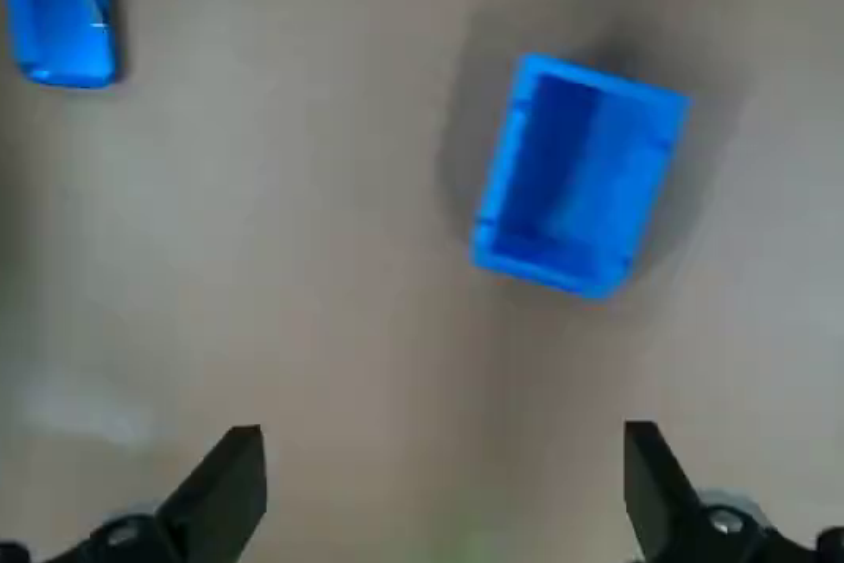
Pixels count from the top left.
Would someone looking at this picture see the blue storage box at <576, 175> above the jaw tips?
Yes.

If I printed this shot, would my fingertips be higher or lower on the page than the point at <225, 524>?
Higher.

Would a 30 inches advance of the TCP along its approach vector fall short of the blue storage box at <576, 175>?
No.

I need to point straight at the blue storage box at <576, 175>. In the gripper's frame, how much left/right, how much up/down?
Right 8.4 centimetres, then up 4.4 centimetres.

